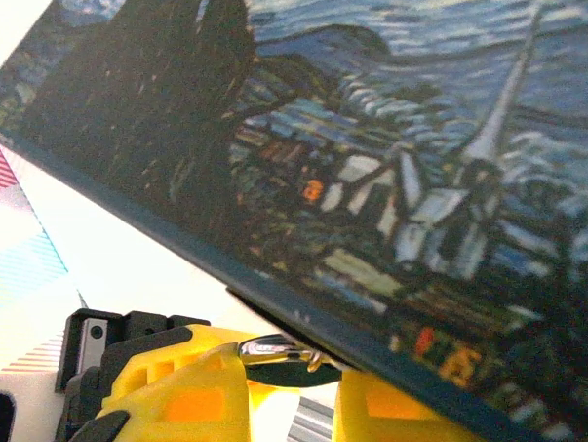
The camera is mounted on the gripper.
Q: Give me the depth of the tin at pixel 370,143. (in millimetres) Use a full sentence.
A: The picture puts the tin at pixel 370,143 at a depth of 70mm.
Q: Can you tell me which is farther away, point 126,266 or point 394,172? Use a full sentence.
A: Between point 126,266 and point 394,172, the greater distance from the camera belongs to point 126,266.
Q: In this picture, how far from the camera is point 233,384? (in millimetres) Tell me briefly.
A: Judging by eye, point 233,384 is 72mm from the camera.
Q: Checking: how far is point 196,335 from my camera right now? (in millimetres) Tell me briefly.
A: From the viewpoint of this photo, point 196,335 is 135mm away.
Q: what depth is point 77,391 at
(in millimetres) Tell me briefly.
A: Point 77,391 is at a depth of 142mm.
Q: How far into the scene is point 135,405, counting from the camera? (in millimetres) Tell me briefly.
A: Point 135,405 lies at roughly 65mm from the camera.
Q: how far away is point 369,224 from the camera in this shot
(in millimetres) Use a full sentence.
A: From where the picture was taken, point 369,224 is about 65mm away.
